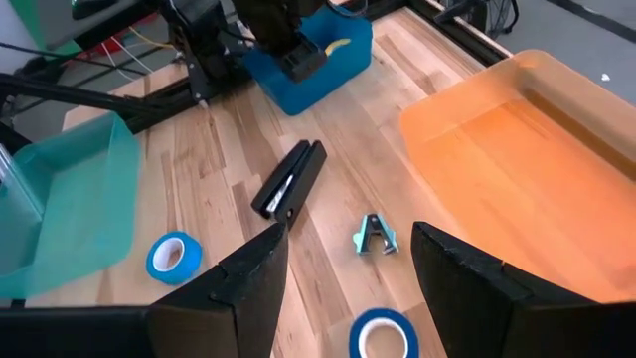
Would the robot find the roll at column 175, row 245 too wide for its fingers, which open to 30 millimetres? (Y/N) Y
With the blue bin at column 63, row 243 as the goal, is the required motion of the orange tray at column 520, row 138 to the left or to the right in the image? Left
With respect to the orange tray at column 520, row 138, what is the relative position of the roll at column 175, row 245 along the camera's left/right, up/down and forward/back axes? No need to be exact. Left by 424 millimetres, down by 132 millimetres, forward by 18 millimetres
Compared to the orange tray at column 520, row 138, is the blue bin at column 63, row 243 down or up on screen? Down
